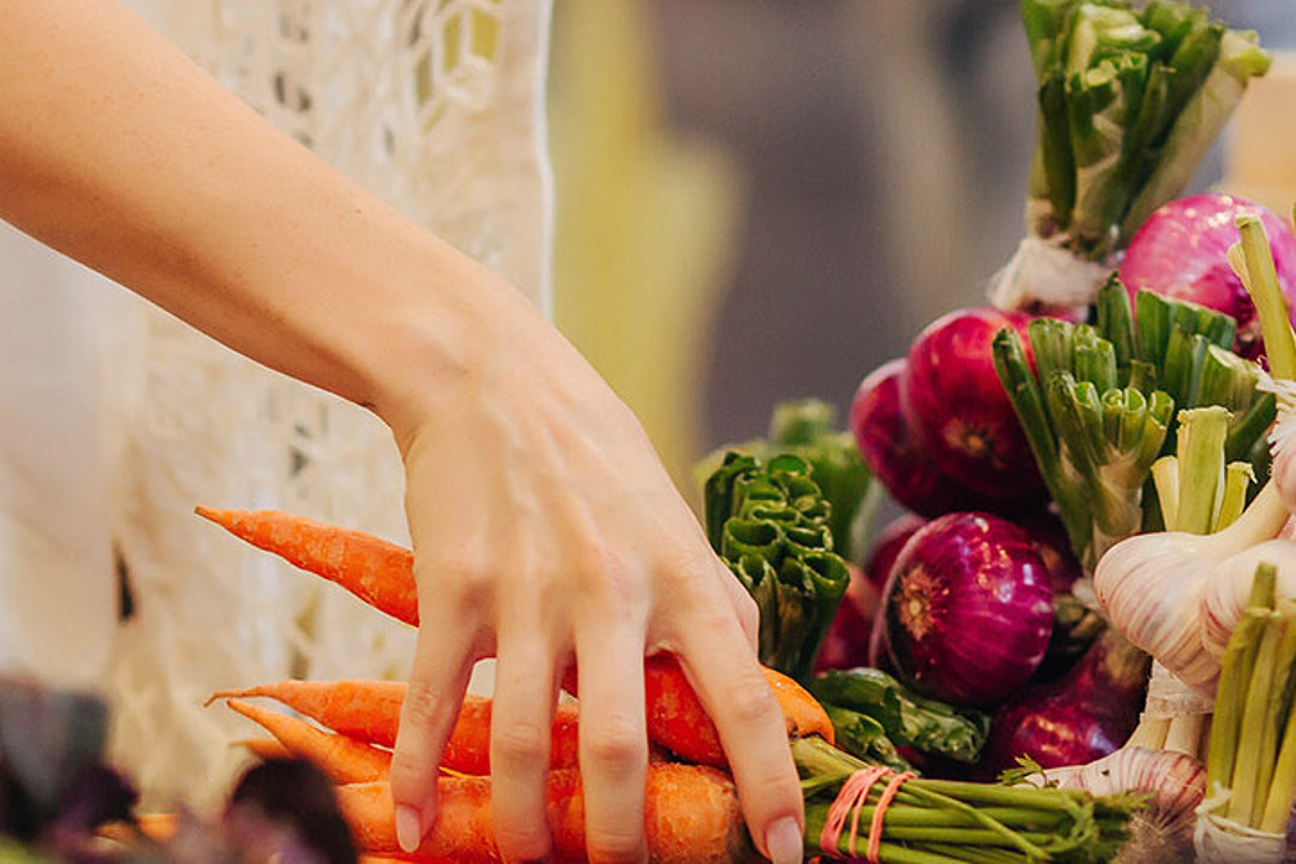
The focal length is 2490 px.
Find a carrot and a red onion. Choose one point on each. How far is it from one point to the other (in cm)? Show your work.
Carrot: pixel (400, 599), depth ≈ 77.8 cm
Red onion: pixel (972, 610), depth ≈ 74.4 cm
Difference in the image plane ≈ 17.3 cm
Depth difference = 77.8 - 74.4 = 3.4 cm
Straight-line distance = √(difference in the image plane² + depth difference²) = √(17.3² + 3.4²) = 17.6 cm
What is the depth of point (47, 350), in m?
0.984
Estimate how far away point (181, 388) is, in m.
1.003
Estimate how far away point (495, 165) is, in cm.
97.2
